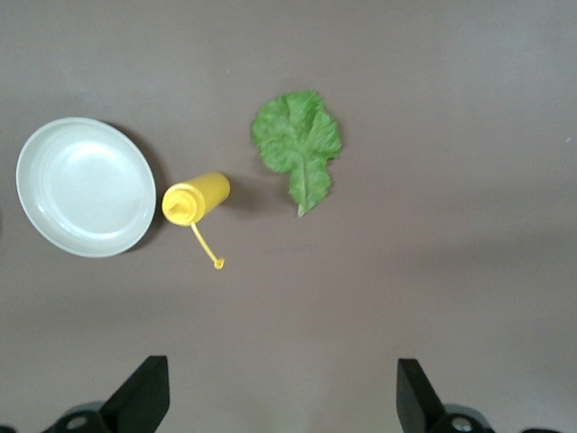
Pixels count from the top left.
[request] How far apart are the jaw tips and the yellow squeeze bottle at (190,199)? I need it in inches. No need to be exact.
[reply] Roughly 12 inches.
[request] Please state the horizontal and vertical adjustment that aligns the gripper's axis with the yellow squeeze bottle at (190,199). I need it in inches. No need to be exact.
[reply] Left 5 inches / up 2 inches.
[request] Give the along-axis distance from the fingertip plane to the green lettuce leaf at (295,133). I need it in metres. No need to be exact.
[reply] About 0.40 metres.
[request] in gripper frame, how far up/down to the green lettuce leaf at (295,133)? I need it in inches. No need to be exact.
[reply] Up 6 inches.
